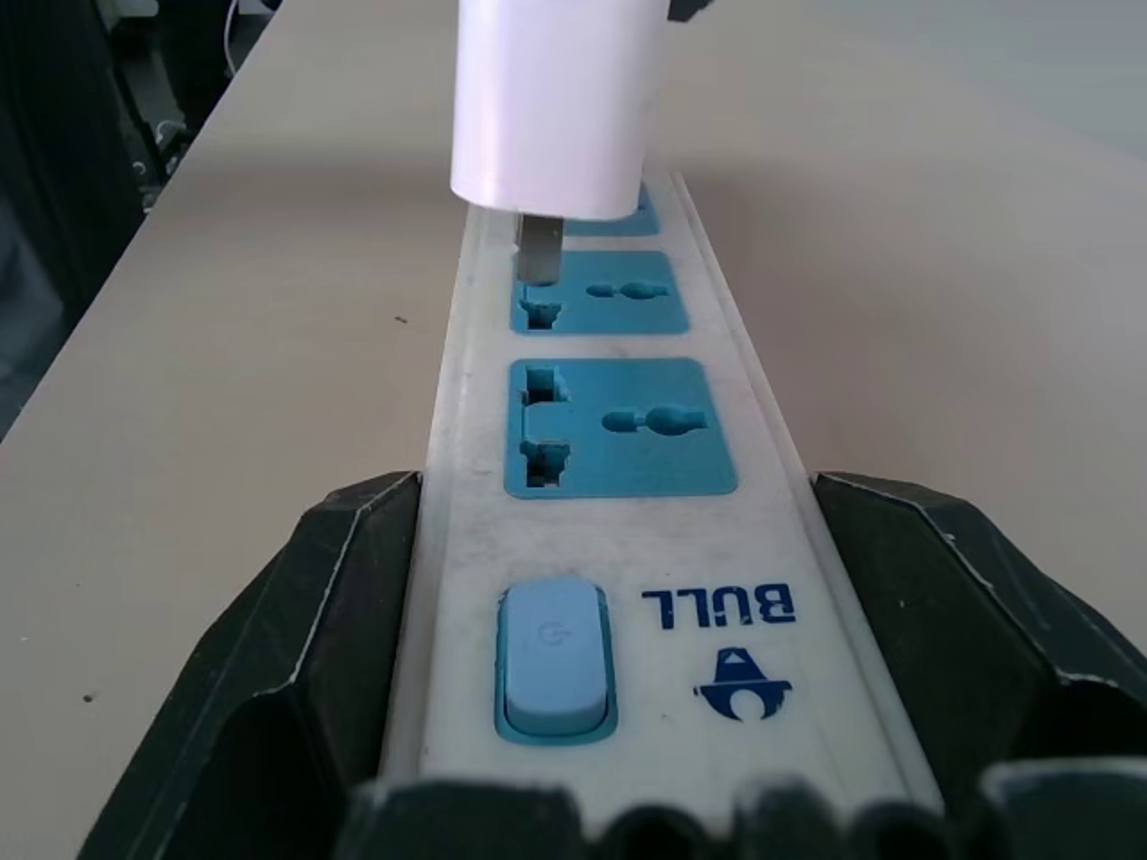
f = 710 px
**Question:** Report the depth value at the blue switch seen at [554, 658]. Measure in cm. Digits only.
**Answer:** 7.4

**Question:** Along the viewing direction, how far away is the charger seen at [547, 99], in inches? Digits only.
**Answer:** 3.3

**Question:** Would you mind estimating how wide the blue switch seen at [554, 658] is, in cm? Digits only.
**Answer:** 1.2

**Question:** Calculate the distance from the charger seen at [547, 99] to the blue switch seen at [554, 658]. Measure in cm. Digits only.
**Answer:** 6.4

